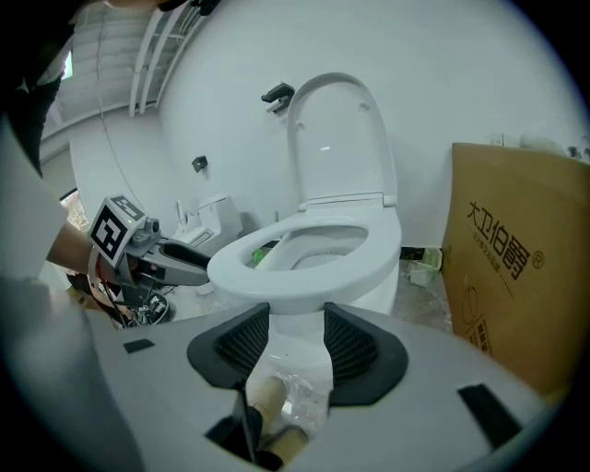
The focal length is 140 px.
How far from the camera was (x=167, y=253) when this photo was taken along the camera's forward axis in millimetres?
197

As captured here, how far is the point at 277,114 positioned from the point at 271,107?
10.5 cm

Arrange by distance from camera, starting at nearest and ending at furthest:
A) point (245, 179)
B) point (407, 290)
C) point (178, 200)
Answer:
point (407, 290) → point (245, 179) → point (178, 200)

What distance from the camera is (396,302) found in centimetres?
55.0

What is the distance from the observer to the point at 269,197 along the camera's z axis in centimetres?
105.8

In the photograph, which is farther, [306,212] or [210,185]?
[210,185]

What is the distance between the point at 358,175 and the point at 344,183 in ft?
0.197

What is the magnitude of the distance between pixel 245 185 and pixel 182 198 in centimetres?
181.8

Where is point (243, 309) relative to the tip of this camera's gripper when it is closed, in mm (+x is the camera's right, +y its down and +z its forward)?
(-30, 0, -16)

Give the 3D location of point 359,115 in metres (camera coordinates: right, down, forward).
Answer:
(0.221, -0.419, 0.375)

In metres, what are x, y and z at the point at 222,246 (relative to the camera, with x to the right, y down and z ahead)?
(-0.563, 0.086, 1.004)

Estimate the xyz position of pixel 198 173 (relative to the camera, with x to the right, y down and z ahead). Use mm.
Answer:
(-1162, -740, 1397)

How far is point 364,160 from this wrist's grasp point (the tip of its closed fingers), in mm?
515

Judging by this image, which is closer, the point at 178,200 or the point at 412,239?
the point at 412,239

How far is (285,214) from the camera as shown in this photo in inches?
41.96

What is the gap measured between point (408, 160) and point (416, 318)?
0.722 m

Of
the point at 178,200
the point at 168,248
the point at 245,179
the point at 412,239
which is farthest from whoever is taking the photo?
the point at 178,200

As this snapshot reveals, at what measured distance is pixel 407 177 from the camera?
21.73 inches

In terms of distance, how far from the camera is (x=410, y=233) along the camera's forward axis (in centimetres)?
67.0

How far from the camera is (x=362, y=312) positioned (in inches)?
3.17

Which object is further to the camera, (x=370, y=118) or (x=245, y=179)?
(x=245, y=179)

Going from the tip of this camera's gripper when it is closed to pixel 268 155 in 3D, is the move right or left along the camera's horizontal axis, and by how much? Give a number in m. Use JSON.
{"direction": "left", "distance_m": 0.177}

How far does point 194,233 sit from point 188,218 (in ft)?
2.402

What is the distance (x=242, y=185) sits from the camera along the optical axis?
1137 millimetres

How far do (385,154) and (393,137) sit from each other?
0.287m

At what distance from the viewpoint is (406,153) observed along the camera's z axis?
1.638 ft

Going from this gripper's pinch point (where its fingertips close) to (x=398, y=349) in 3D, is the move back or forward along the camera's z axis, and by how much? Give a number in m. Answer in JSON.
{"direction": "back", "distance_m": 0.064}
